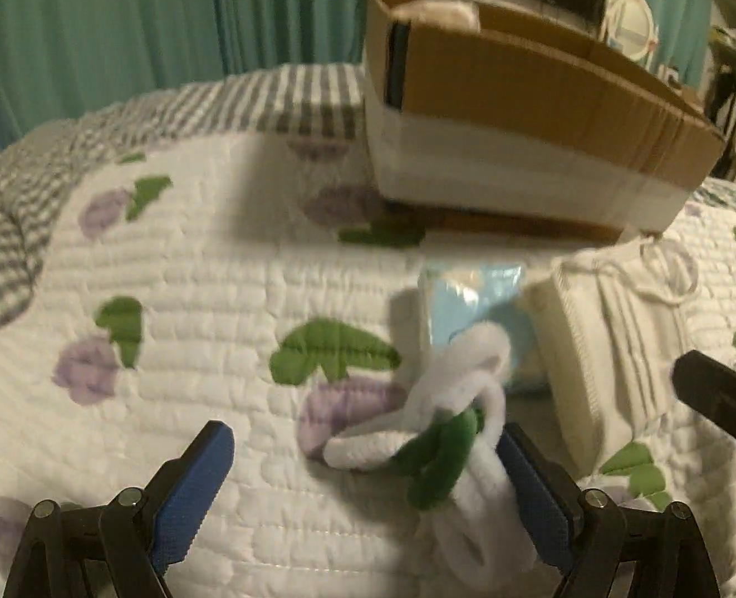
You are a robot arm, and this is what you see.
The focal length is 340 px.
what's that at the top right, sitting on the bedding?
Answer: it's an open brown and white cardboard box.
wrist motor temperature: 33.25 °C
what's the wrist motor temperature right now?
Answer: 33.25 °c
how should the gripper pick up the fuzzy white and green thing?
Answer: close gently around a thick part of it and lift slowly, since it looks soft and floppy.
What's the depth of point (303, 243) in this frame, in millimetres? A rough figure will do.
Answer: About 167 millimetres from the camera.
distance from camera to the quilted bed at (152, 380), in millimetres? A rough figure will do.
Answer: Roughly 124 millimetres.
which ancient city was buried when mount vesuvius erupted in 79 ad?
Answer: pompeii was buried under ash and pumice, along with nearby towns like herculaneum.
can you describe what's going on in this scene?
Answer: a gripper with blue pads is reaching over a white quilted cover patterned with purple and green shapes. a fuzzy white and green item, a light blue packet and a pale pleated item are lying on it. there's an open box further back, with teal curtains behind.
